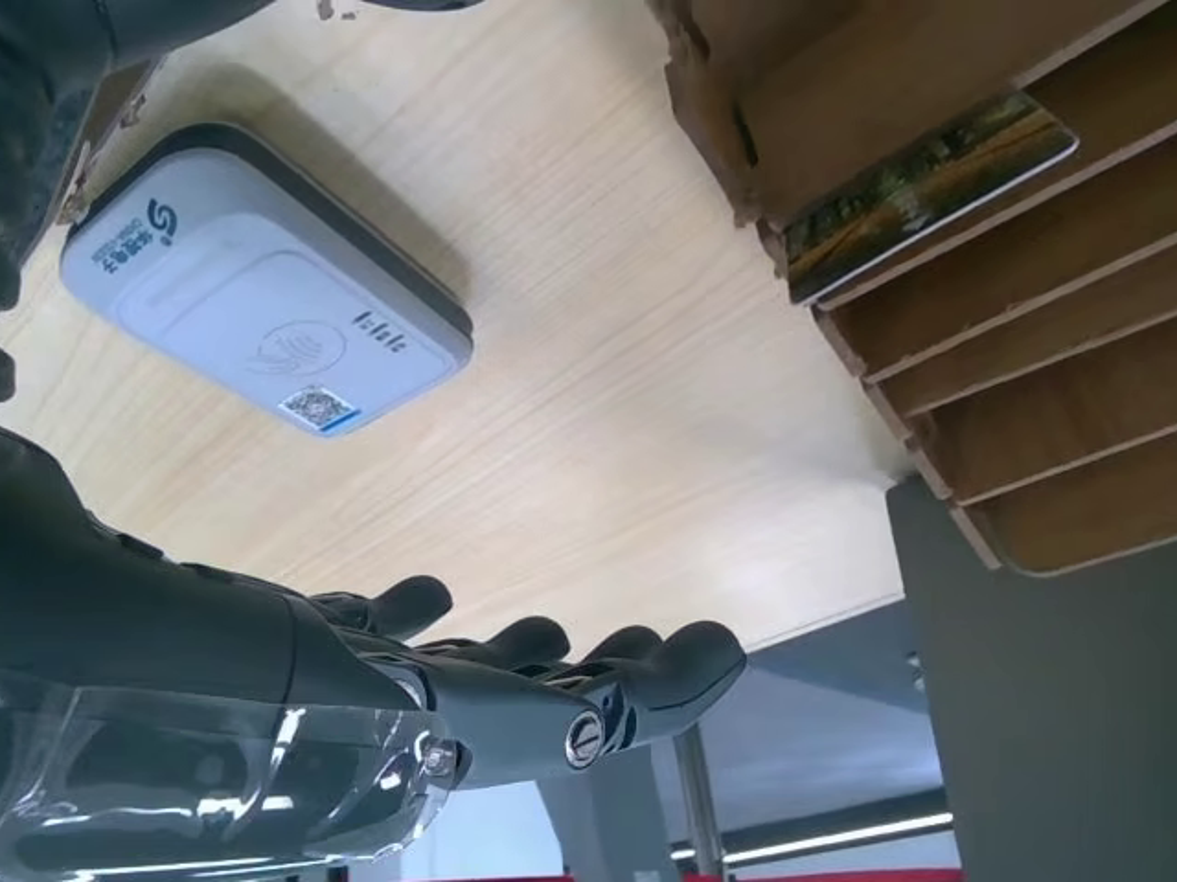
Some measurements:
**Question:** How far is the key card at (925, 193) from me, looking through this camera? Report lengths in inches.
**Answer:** I'd say 5.8 in.

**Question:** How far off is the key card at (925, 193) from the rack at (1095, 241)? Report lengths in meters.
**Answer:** ~0.058 m

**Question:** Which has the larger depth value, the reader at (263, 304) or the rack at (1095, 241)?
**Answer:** The reader is the farther one.

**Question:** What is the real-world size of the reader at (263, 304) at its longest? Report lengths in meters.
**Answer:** Approximately 0.122 m.

